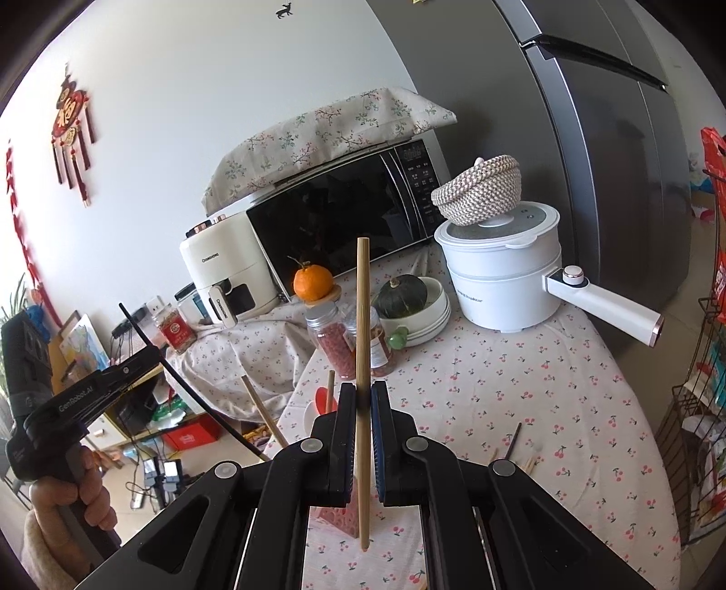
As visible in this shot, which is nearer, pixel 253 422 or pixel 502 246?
pixel 502 246

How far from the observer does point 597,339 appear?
13.48 inches

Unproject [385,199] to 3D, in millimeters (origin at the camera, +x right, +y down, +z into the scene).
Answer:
(48, -275, 604)

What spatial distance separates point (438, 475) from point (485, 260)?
1.262ft

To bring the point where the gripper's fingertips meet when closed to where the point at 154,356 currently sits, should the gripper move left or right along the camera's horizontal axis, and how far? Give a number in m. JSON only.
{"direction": "left", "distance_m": 0.185}

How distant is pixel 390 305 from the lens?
52.2 centimetres

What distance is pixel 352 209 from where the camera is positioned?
604 mm

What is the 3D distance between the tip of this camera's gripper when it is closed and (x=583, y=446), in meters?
0.305

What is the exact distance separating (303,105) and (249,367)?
33.83 inches

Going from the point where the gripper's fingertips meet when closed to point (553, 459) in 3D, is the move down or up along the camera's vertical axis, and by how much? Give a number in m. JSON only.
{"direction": "down", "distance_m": 0.129}

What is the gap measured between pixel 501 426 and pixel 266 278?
668 mm

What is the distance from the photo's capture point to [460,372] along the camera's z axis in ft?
1.426

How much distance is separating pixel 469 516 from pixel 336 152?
63.5cm

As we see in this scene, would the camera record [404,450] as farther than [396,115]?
No

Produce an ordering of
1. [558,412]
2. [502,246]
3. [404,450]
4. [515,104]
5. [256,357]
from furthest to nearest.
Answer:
[256,357], [515,104], [502,246], [558,412], [404,450]

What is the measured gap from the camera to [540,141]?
1.306 ft

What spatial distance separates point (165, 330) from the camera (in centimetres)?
69.4

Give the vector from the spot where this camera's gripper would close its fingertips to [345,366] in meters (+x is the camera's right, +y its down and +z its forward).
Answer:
(-0.036, 0.050, 0.378)

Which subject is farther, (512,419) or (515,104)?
(515,104)

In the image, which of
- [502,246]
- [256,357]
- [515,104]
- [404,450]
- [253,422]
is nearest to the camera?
[404,450]

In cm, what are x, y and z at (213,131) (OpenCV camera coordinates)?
(-52.3, -65.2, 70.2)

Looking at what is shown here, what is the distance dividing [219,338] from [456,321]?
2.053 feet

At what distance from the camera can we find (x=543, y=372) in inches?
14.05

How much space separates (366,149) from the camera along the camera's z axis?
54.7 centimetres

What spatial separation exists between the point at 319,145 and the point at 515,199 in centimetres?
40.6

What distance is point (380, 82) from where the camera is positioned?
70.4 cm

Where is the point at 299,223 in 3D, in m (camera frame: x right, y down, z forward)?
(-0.148, -0.216, 0.597)
